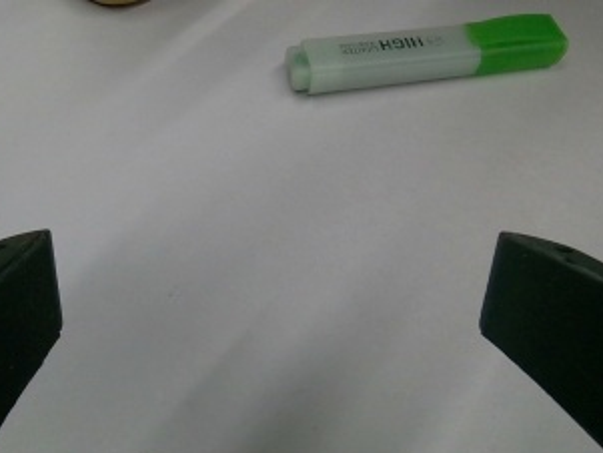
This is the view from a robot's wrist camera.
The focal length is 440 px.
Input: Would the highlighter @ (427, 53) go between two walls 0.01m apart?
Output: no
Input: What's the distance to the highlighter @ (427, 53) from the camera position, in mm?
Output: 188
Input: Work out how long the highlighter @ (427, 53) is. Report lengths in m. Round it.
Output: 0.12
